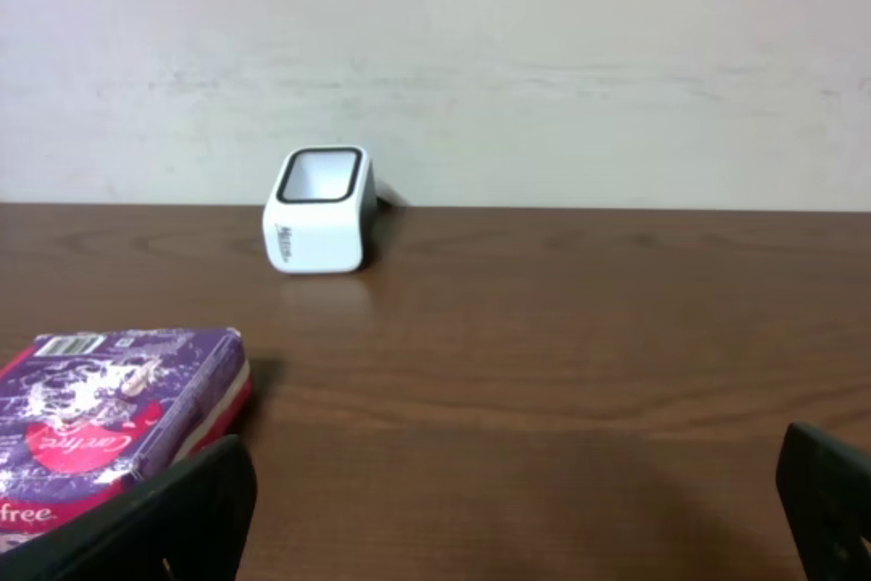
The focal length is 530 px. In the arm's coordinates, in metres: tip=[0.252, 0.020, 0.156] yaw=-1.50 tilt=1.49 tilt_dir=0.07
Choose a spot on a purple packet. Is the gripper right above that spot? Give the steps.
Purple packet: pixel (105, 428)
Where the gripper would land: below the picture
Error right in the picture ≈ -0.198 m
Error up in the picture ≈ 0.120 m
Picture right, in the arm's axes = (cos(yaw), sin(yaw)) = (cos(-1.50), sin(-1.50)) = (0.071, -0.997)
Picture up, in the arm's axes = (-sin(yaw), cos(yaw)) = (0.997, 0.071)
Move = error right × picture right + error up × picture up = -0.198 × (0.071, -0.997) + 0.120 × (0.997, 0.071) = (0.106, 0.206) m
Target = tip + move = (0.252, 0.020) + (0.106, 0.206) = (0.358, 0.226) m
Length of the move = √(0.106² + 0.206²) = 0.232 m
Lined up (within 0.02 m)? 0.232 ≥ 0.02, so no
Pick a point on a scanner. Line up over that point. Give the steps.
Scanner: pixel (321, 210)
Where the gripper would land: below the picture
Error right in the picture ≈ -0.167 m
Error up in the picture ≈ 0.373 m
Picture right, in the arm's axes = (cos(yaw), sin(yaw)) = (cos(-1.50), sin(-1.50)) = (0.071, -0.997)
Picture up, in the arm's axes = (-sin(yaw), cos(yaw)) = (0.997, 0.071)
Move = error right × picture right + error up × picture up = -0.167 × (0.071, -0.997) + 0.373 × (0.997, 0.071) = (0.360, 0.193) m
Target = tip + move = (0.252, 0.020) + (0.360, 0.193) = (0.612, 0.213) m
Length of the move = √(0.360² + 0.193²) = 0.408 m
Lined up to begin with (within 0.02 m)? 0.408 ≥ 0.02, so no
